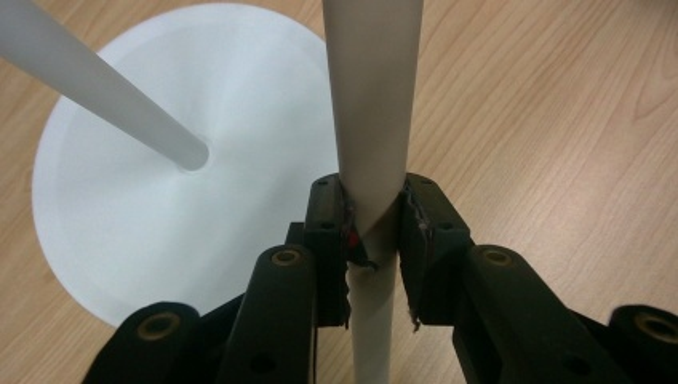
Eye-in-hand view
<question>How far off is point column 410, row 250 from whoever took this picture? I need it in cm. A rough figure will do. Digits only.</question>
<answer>9</answer>
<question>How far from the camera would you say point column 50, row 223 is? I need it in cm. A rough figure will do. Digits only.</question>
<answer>21</answer>
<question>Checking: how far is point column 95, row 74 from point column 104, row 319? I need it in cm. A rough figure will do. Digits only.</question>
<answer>14</answer>
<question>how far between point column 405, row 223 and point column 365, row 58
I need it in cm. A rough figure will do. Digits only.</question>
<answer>5</answer>
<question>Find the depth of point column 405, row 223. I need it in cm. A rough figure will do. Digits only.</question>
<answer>9</answer>
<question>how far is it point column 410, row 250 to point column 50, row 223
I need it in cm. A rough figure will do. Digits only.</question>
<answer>23</answer>
